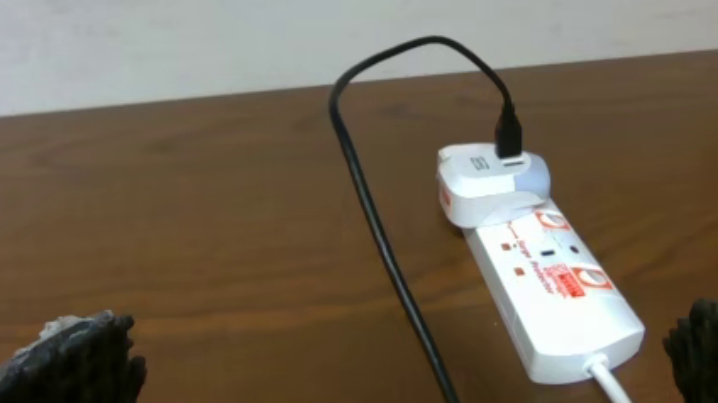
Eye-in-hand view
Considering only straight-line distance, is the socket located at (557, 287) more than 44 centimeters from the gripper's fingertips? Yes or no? no
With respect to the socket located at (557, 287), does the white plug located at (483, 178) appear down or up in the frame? up
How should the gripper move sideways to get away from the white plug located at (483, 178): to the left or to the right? left
